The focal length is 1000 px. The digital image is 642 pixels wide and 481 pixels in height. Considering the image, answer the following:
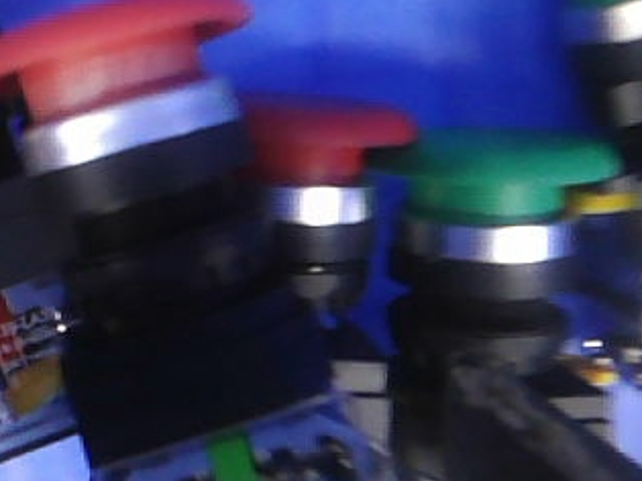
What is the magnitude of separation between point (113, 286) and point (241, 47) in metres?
0.064

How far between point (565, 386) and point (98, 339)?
7.7cm

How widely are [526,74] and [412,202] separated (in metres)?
0.041

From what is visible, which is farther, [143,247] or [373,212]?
[373,212]

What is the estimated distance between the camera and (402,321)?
16.2cm

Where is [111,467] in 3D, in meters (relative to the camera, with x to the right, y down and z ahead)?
(-0.025, 0.027, 0.116)

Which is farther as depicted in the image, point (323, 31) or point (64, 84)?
point (323, 31)

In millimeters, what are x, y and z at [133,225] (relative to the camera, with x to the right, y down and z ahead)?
(-23, -2, 120)

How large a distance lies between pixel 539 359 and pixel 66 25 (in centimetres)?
8.9

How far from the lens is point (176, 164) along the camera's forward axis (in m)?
0.119

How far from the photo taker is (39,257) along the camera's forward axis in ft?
0.452

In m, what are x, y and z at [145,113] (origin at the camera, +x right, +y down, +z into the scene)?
(-0.021, -0.015, 0.117)

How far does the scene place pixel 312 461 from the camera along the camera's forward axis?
0.122 meters

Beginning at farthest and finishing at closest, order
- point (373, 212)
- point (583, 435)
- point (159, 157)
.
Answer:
point (373, 212)
point (159, 157)
point (583, 435)

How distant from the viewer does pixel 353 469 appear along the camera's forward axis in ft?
0.404

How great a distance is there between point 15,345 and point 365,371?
2.05 inches

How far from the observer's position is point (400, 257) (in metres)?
0.160

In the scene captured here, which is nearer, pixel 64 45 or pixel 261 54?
pixel 64 45

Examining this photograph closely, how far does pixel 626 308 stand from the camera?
0.171 metres

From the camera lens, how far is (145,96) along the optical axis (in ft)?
0.384

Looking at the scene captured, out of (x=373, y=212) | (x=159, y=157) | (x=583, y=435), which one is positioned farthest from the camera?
(x=373, y=212)

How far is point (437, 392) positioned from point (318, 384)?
4.0 cm

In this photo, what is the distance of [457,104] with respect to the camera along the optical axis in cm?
18.1
